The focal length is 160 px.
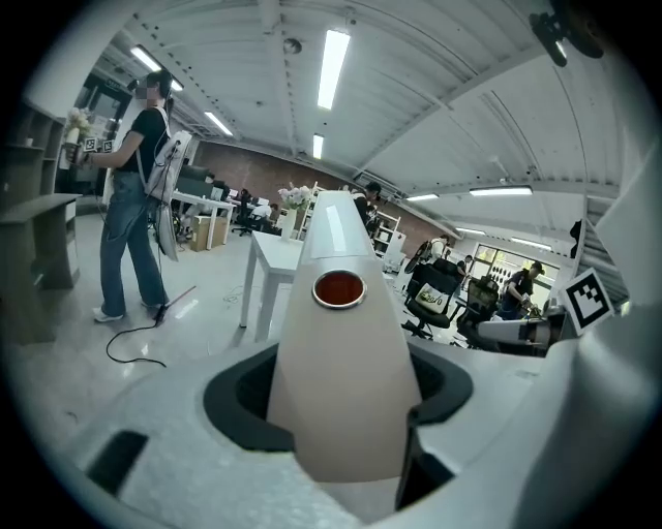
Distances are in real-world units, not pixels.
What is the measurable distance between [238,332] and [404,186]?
5.293 metres

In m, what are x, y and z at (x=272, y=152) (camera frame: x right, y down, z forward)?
(-2.000, -3.530, 4.230)

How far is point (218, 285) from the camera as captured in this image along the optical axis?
144.7cm

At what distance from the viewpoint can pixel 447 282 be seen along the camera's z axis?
5.642ft

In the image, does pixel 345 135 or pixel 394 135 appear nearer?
pixel 394 135

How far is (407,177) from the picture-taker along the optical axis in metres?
3.704

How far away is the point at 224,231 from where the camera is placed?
8.167 feet

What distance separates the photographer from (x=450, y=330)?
2.231 meters

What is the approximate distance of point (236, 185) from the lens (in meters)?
4.303

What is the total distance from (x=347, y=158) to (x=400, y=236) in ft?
9.869

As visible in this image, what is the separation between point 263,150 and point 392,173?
4066 mm

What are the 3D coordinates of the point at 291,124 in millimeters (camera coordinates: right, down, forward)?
(-952, -3008, 2695)

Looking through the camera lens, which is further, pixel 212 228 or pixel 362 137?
pixel 362 137

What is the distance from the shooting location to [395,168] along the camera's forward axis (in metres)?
3.514

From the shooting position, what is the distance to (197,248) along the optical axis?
1882mm

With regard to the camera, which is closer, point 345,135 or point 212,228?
point 212,228

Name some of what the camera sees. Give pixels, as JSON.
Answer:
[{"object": "binder", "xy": [340, 340]}]

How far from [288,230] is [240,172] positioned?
16.474ft
